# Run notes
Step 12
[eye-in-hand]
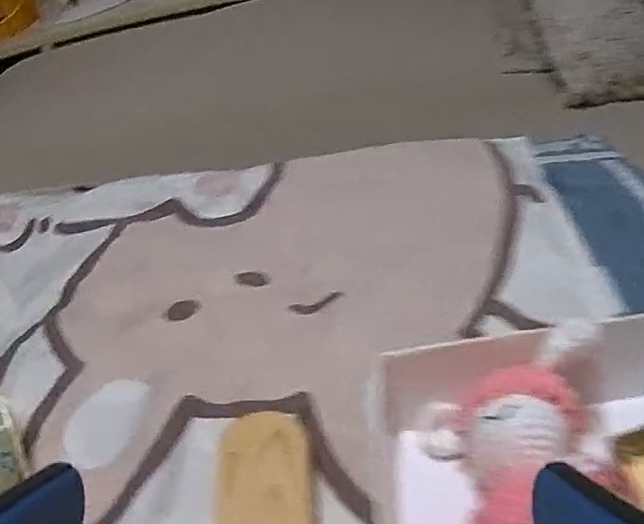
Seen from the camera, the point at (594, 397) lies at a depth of 32.6 centimeters.
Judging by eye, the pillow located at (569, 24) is 64.8 centimeters from the camera.
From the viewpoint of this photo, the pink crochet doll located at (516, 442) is 26.6 centimeters away.
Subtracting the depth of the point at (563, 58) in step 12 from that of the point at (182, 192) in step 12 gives -9.6 centimeters.
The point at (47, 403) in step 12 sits 38.8 centimeters from the camera.
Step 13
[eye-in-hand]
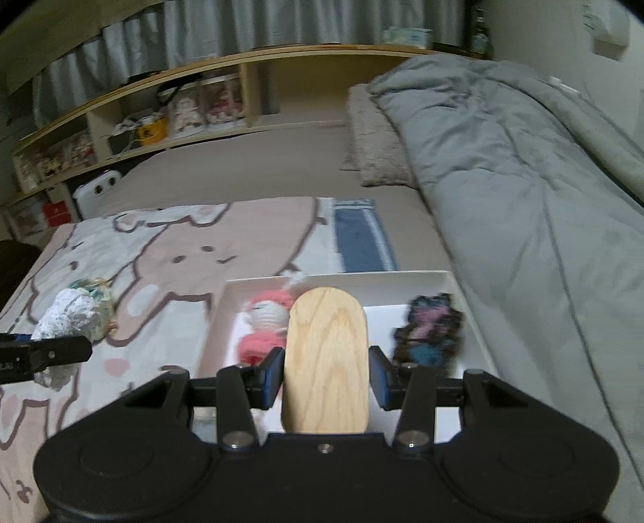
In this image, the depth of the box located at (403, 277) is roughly 34.6 centimeters.
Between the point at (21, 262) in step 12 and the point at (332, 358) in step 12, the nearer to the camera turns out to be the point at (332, 358) in step 12.
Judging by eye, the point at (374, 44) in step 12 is 80.4 centimeters from the camera.
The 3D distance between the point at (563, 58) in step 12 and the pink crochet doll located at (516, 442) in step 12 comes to 49.6 centimeters.
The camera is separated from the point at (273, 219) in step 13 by 51.1 centimeters.
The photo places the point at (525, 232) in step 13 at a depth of 33.0 centimeters.
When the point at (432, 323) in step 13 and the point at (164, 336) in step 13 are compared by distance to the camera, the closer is the point at (432, 323) in step 13.
